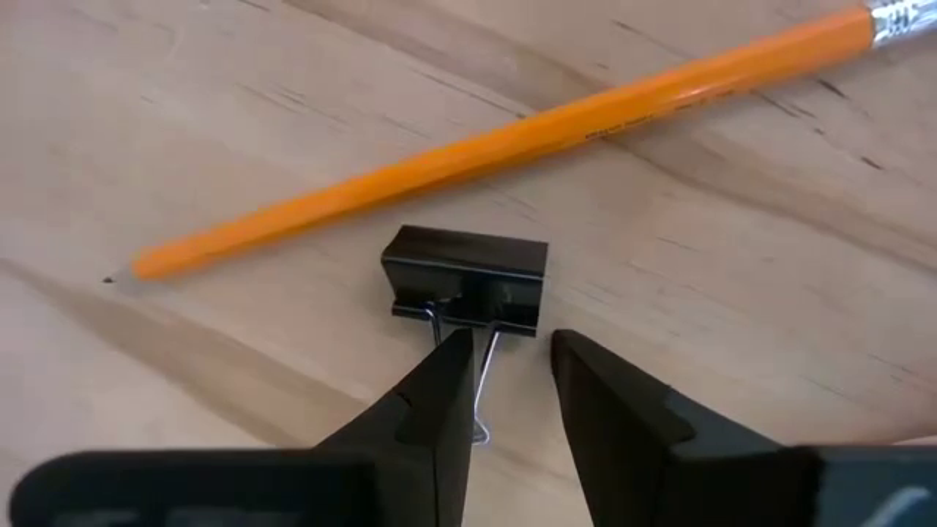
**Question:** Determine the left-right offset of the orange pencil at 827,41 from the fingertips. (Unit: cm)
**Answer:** 5 right

